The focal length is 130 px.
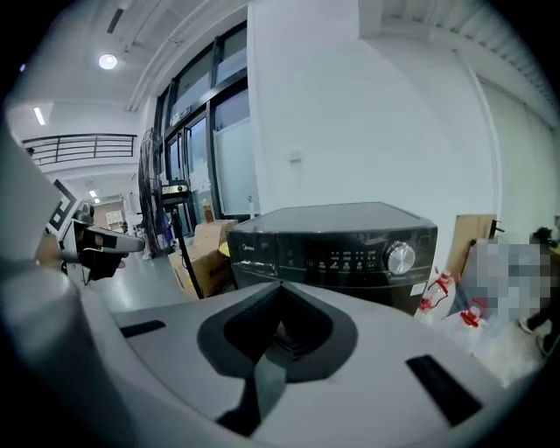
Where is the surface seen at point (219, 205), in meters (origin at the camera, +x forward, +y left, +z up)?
(1.847, 0.964, 0.210)

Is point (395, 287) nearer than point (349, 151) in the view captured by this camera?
Yes

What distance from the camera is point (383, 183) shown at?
791 millimetres

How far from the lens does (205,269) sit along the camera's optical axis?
3.544ft

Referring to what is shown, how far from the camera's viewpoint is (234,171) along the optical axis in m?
1.662

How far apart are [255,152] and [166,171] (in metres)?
2.799

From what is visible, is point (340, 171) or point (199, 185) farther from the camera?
point (199, 185)

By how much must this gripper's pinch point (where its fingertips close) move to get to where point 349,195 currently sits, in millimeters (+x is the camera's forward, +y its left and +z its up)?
(800, -493, 228)

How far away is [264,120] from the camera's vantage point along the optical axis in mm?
1017

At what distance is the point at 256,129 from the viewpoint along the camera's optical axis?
1044 mm

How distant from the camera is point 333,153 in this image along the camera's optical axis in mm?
882

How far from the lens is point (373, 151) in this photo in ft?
2.525

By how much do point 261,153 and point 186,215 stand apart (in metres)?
2.134

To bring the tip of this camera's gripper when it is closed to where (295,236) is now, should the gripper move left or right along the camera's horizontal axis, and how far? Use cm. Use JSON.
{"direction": "right", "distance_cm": 3.5}

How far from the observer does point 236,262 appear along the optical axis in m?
0.422

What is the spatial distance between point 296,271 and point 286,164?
0.925 meters

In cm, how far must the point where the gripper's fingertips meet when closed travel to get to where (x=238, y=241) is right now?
32.0

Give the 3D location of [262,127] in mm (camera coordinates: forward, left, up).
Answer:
(1038, 187, 828)

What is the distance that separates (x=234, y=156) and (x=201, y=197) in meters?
0.969

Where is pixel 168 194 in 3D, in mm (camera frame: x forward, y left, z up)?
(620, 676, 144)

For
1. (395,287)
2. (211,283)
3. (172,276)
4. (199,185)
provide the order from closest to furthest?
(395,287)
(211,283)
(172,276)
(199,185)

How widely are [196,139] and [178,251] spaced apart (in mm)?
1886

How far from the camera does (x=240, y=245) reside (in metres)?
0.395

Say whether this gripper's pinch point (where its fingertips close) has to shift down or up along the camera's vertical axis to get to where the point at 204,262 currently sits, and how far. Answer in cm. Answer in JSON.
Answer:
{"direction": "down", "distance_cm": 34.5}

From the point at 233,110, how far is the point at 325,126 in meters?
1.470

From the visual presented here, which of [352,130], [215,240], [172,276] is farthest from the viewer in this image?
[172,276]

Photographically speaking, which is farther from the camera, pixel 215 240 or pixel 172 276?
pixel 172 276
